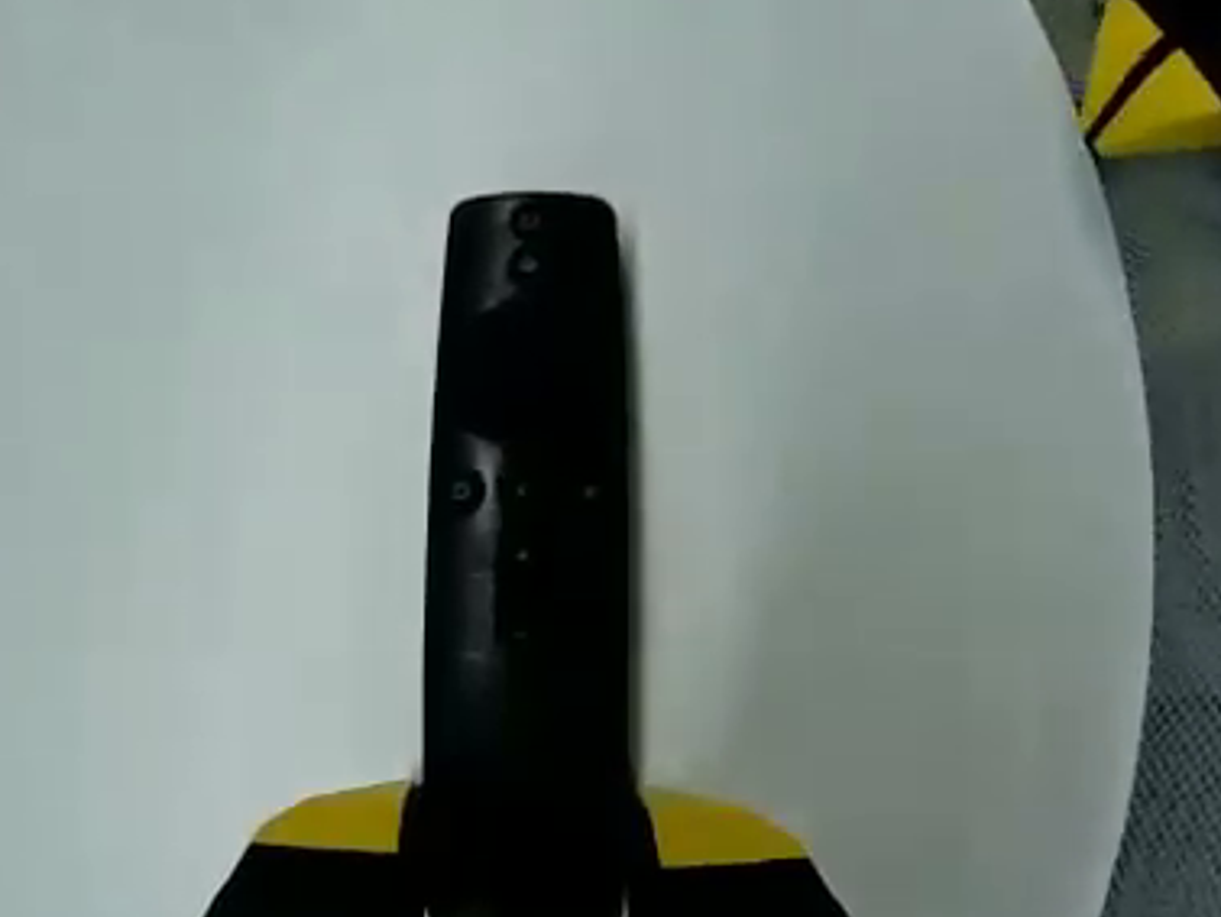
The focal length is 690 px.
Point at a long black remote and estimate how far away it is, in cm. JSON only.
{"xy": [526, 795], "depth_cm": 10.4}
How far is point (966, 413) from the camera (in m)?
0.14
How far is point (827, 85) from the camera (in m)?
0.17
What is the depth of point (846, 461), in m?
0.14
